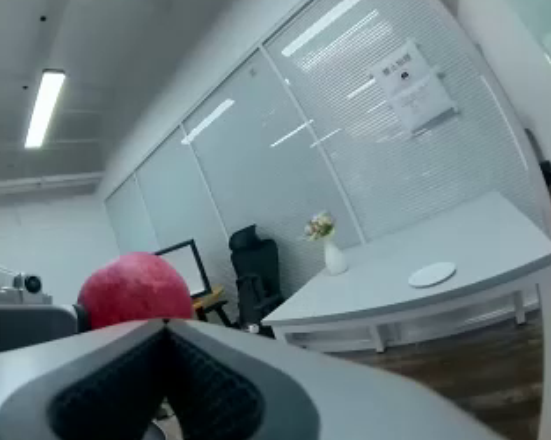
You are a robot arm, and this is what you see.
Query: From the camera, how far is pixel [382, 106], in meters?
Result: The depth is 1.660 meters.
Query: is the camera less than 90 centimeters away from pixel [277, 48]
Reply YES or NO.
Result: NO
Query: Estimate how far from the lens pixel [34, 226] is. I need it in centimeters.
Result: About 273.9 centimeters from the camera.
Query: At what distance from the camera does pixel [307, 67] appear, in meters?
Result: Roughly 1.816 meters from the viewpoint.
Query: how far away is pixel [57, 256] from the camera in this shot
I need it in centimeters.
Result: Depth: 287.8 centimeters.
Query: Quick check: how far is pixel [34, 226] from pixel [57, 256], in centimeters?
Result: They're about 58.4 centimeters apart.
